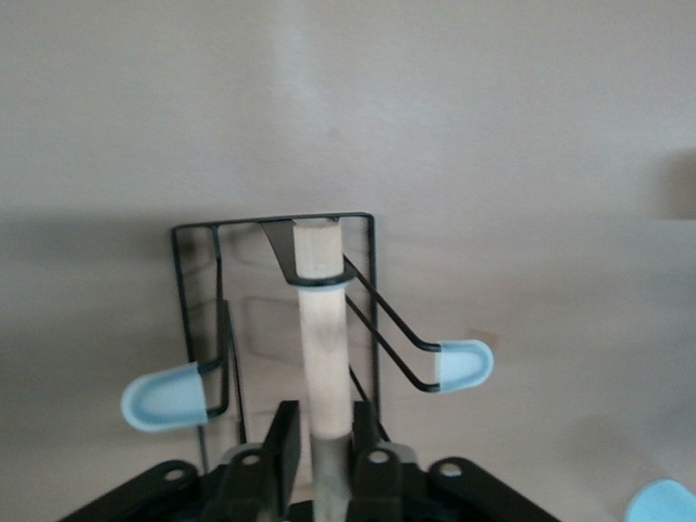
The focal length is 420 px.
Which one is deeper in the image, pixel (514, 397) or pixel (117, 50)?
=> pixel (514, 397)
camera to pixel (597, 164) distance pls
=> 33.4 centimetres
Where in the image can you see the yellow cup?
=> no yellow cup in view
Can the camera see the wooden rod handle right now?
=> yes
